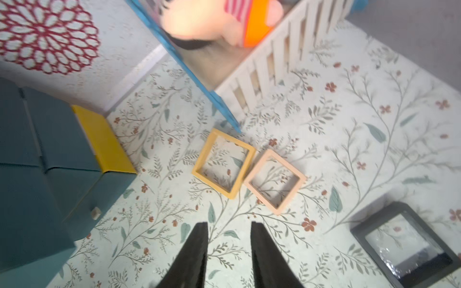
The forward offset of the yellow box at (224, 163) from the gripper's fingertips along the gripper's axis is 191 mm.
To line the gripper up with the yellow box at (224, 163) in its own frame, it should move 9 mm left and 82 mm down.
